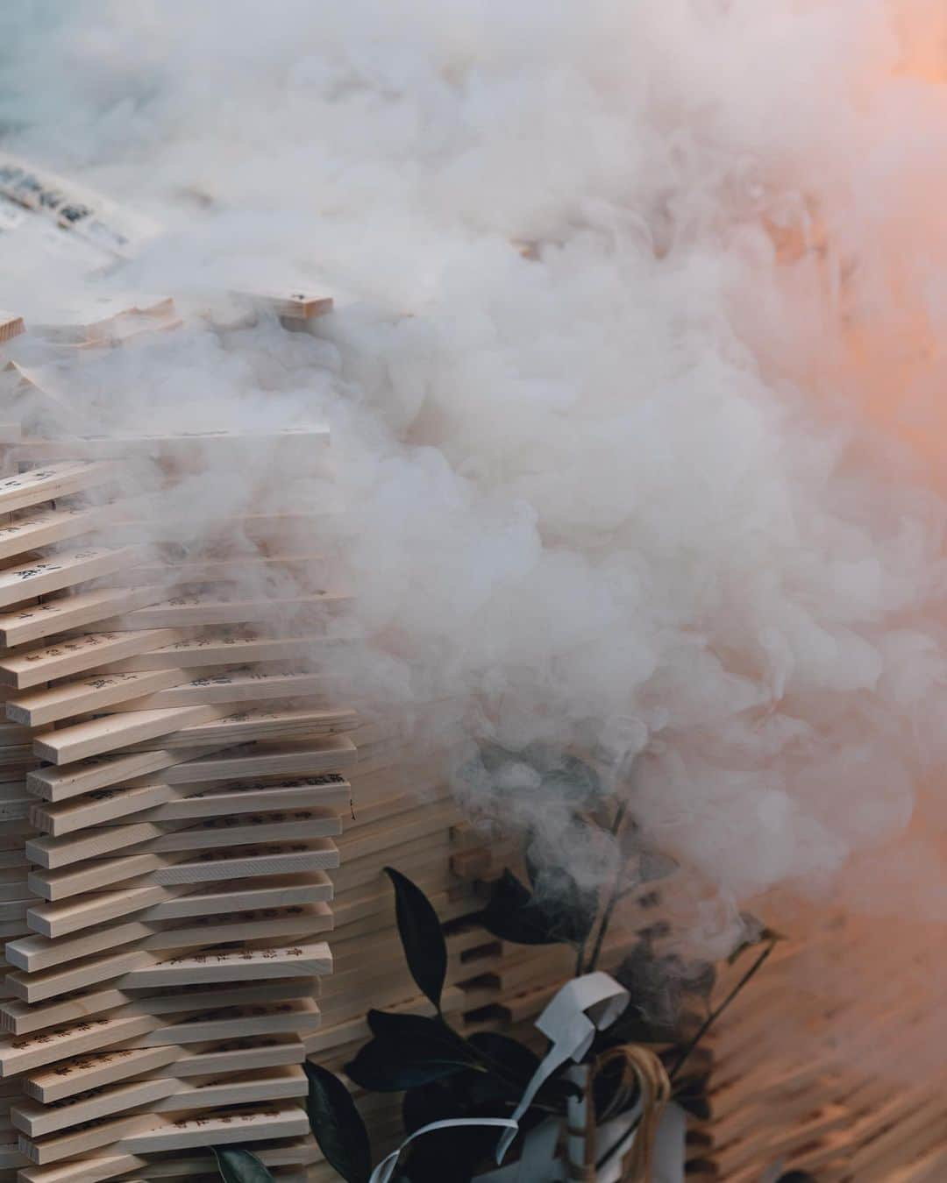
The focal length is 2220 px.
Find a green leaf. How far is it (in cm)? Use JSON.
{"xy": [420, 936], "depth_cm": 125.2}
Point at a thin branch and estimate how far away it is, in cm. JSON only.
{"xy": [615, 892], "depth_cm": 128.3}
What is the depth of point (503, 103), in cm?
141.1
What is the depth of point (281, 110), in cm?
143.5
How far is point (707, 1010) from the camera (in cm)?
136.9
